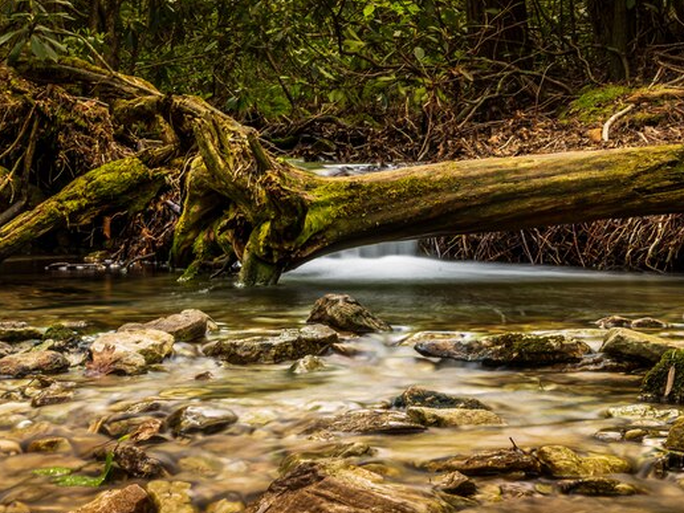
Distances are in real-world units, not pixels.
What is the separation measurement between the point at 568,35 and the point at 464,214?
42.3 inches

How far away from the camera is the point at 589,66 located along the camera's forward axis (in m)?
4.36

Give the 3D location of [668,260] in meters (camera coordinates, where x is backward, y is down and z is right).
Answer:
(-4.13, 0.02, 1.51)

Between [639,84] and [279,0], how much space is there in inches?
66.6

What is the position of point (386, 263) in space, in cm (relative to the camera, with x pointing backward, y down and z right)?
(-405, 3, 20)

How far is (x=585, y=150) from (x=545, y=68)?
52 cm

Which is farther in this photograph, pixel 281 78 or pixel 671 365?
pixel 281 78

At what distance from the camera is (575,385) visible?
281cm

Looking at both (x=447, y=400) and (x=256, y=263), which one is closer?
(x=447, y=400)

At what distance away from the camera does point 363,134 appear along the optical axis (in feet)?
15.9

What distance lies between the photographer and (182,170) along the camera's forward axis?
4999mm

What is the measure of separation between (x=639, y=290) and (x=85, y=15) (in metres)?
2.43

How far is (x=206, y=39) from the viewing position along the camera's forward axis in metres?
4.17

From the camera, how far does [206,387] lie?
280cm

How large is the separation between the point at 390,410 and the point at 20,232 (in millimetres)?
2509

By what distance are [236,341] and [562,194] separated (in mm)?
1748

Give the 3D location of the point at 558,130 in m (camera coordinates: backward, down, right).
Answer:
(-4.31, -0.60, 1.03)

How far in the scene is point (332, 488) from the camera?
225 cm

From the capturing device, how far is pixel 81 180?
196 inches

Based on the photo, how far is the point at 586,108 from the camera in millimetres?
4464

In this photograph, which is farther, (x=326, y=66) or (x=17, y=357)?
(x=326, y=66)
